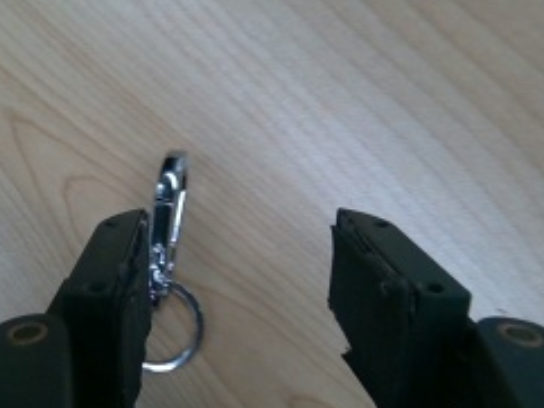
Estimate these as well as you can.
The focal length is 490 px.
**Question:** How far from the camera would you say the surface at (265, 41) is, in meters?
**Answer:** 0.164 meters.

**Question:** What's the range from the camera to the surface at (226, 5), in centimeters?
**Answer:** 16.4 centimeters.

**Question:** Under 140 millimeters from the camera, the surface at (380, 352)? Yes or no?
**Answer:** Yes.

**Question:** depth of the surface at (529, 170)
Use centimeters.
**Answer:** 16.8 centimeters.

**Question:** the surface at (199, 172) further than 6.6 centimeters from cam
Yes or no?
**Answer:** Yes.

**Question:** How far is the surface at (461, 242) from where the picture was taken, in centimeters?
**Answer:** 16.3 centimeters.

